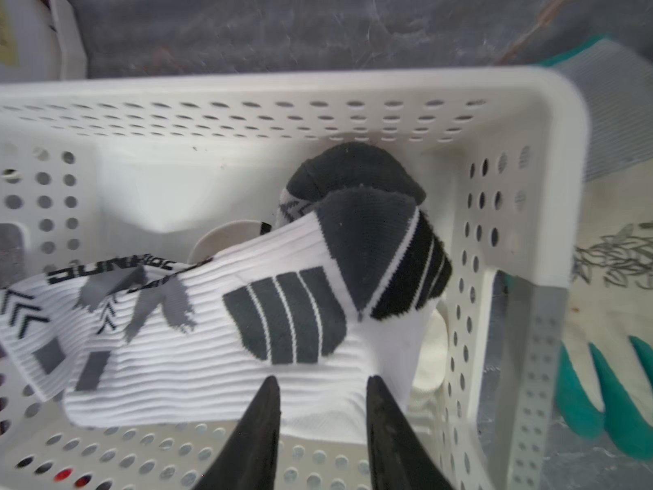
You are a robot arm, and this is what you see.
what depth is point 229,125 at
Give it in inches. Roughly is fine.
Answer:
6 in
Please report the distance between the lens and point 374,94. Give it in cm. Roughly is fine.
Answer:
10 cm
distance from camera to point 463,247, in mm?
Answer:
157 mm
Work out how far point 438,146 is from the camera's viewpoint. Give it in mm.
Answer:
156 mm
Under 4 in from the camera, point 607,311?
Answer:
no
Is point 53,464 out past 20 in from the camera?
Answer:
no
